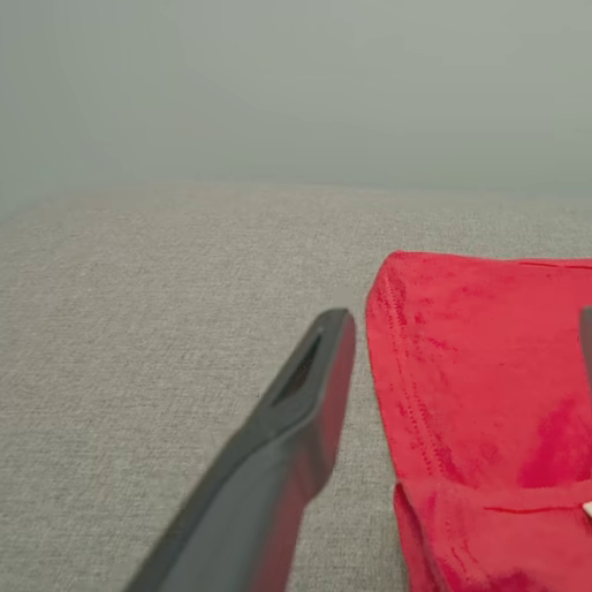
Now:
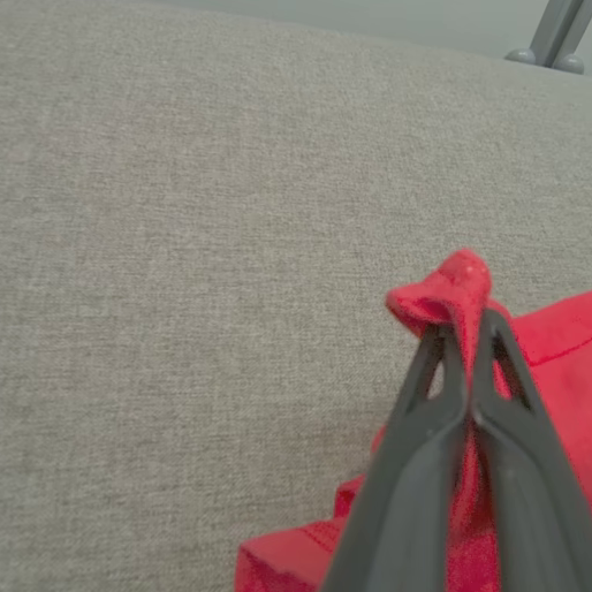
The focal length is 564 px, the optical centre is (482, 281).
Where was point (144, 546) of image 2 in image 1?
[363, 452]
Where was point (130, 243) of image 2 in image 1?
[359, 302]
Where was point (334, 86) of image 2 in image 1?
[487, 219]
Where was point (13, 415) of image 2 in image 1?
hidden
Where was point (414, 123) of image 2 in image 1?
[544, 236]
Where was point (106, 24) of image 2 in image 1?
[342, 197]
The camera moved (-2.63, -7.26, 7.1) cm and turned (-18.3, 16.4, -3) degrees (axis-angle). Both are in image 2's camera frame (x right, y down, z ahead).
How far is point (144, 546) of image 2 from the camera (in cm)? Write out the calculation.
Same point in image 1: (363, 452)
Lens distortion: too large to triangulate
Depth ≈ 13.7 cm
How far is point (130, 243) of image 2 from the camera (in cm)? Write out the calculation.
Same point in image 1: (359, 302)
Lens distortion: small
Without the rotation = (359, 302) rotated by (18.3, -16.4, 3) degrees = (165, 95)
Shift in y = 95 − 243 = -148 px
Pixels from centre = 95 − 281 = -186 px
Depth = (focal length × move down − pixels from centre × move ahead) ÷ shift = (564 × (-7.26) − (-186) × 7.1) ÷ (-148) = (-4094.64 − (-1320.6)) ÷ (-148) = -2774.04 ÷ (-148) = 18.7 cm
